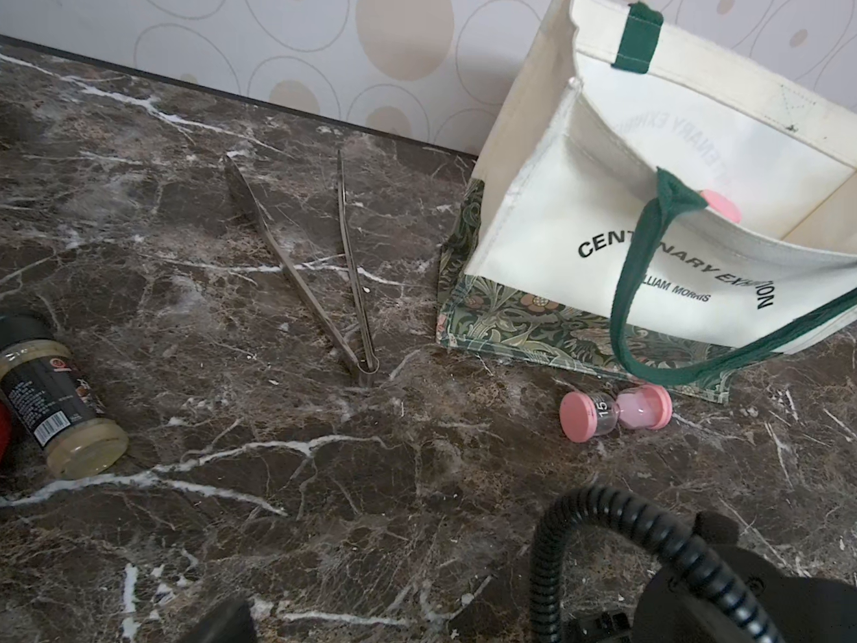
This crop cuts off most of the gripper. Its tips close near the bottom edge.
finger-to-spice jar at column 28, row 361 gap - 317 mm
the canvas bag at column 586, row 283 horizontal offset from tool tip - Right: 99 mm
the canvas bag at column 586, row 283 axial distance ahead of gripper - 280 mm
